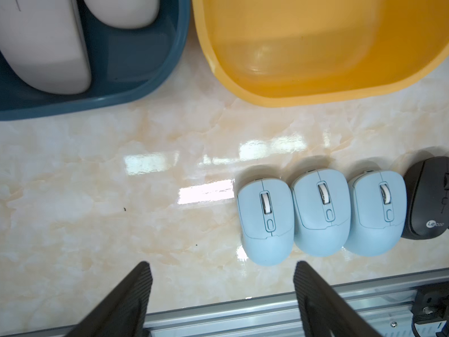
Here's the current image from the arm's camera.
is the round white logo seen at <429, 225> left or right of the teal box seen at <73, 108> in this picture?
right
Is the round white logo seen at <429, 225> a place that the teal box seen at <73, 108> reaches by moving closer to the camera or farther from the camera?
farther
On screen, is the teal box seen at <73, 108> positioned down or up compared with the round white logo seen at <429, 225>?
up
